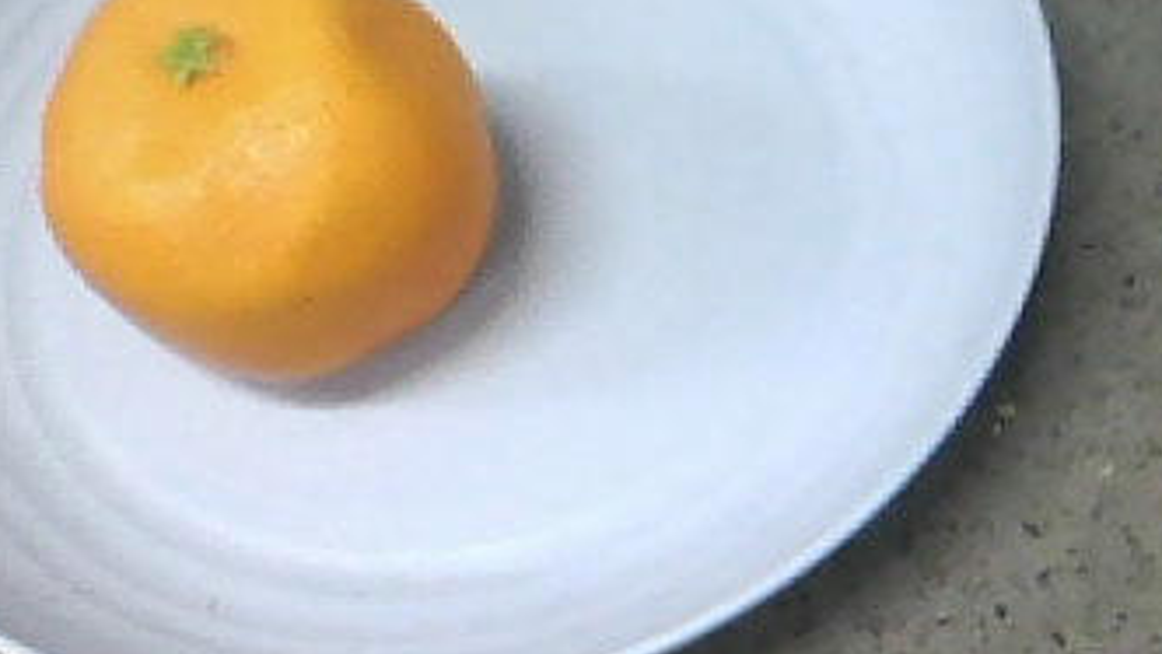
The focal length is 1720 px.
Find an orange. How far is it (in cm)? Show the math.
Pixel: (267, 162)
Opposite edges: (122, 306), (421, 6)
Size in the image = sqrt((421 - 122)^2 + (306 - 6)^2) = 424 px
Actual size: about 6.9 cm
Depth = focal length * actual size / size in the image = 1720 * 6.9 / 424 = 28.0 cm
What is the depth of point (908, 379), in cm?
28.8
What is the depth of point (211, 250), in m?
0.27
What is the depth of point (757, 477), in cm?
29.2
